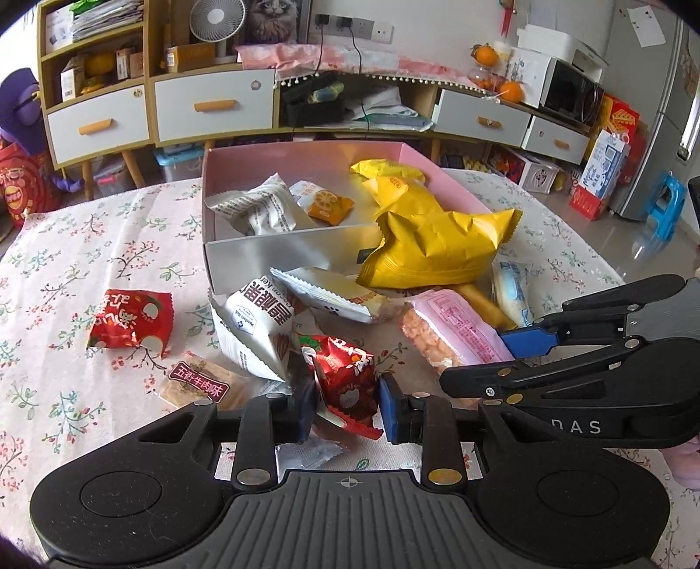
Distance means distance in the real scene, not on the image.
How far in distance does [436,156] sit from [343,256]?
1127 mm

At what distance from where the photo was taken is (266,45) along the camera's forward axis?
74.9 centimetres

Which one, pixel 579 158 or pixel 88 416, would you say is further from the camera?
pixel 579 158

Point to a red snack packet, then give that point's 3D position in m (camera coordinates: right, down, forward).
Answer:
(346,381), at (-0.002, 0.033, 0.136)

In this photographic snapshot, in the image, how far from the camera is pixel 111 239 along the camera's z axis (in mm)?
261

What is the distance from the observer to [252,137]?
918 millimetres

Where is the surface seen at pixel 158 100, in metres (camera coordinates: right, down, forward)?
(-0.553, -0.586, 0.685)

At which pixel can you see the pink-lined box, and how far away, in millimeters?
(280, 254), 216 millimeters

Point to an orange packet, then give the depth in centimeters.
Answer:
(327, 206), 30.2 centimeters

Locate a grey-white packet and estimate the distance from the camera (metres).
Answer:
(257, 210), 0.234 metres

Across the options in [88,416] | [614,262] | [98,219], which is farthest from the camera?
[614,262]

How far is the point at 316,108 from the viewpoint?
2.852 feet

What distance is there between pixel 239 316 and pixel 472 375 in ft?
0.407

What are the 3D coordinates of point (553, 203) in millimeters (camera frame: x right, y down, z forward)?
(978, -485, 1311)

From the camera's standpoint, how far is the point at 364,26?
90.9 centimetres

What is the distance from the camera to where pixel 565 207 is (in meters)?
1.329

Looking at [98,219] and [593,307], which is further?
[98,219]

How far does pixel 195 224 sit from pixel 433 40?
1321mm

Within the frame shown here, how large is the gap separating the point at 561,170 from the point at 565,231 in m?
1.285

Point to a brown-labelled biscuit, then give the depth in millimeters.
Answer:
[199, 383], 156 millimeters

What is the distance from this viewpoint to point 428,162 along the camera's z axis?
0.353 meters

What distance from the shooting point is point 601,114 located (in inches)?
41.95
